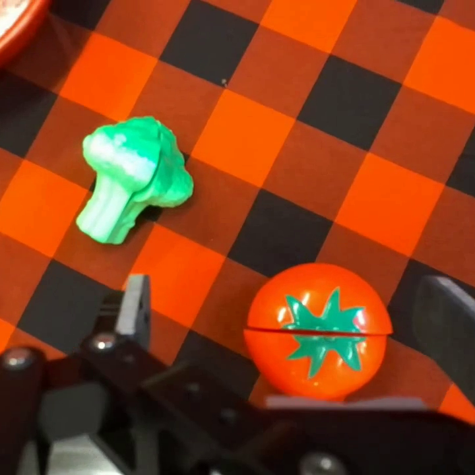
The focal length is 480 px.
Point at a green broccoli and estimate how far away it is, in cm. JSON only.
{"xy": [132, 154], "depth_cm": 20.6}
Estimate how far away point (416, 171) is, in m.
0.248
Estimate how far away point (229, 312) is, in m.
0.247
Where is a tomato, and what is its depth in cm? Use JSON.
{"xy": [319, 324], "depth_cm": 20.2}
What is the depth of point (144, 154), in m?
0.206
